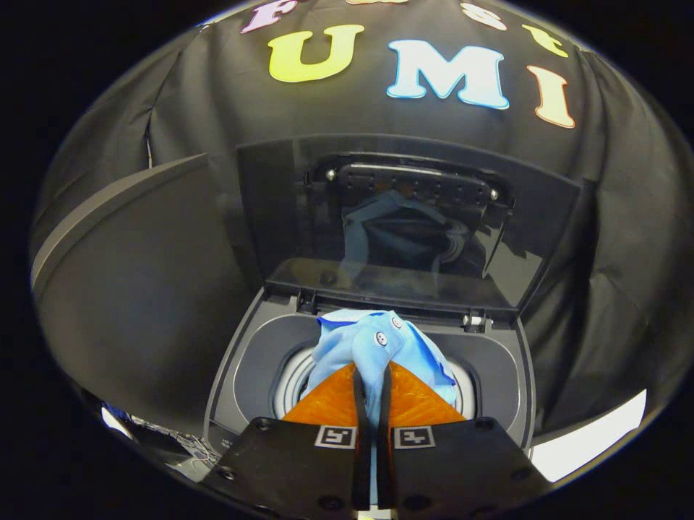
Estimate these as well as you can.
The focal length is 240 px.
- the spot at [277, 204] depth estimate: 9.4 in
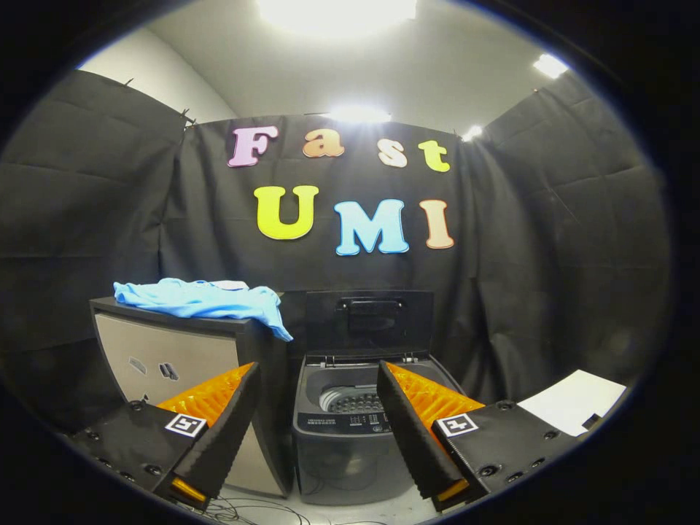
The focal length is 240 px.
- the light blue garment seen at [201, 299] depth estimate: 13.0 in
